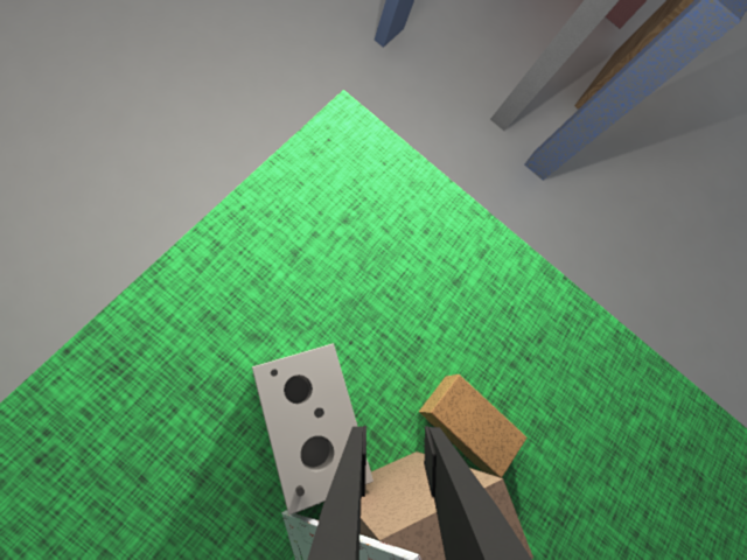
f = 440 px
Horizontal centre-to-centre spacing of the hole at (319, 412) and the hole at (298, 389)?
3 cm.
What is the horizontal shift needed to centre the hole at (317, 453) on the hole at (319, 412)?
3 cm.
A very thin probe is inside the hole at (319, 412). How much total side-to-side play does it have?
1 cm.
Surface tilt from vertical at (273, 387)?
90 deg.
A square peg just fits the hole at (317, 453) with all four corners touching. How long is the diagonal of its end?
3 cm.
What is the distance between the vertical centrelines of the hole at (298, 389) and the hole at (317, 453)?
5 cm.
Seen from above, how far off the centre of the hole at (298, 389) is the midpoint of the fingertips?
4 cm.
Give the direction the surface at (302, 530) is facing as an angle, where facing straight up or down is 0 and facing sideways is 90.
74 deg.
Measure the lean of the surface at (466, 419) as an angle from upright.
90 deg.
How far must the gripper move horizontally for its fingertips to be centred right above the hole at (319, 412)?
1 cm.
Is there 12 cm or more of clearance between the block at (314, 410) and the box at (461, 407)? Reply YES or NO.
NO.
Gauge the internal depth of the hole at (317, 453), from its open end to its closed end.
3 cm.
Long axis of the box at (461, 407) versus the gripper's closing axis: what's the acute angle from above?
41 deg.
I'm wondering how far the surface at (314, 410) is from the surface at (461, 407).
16 cm.
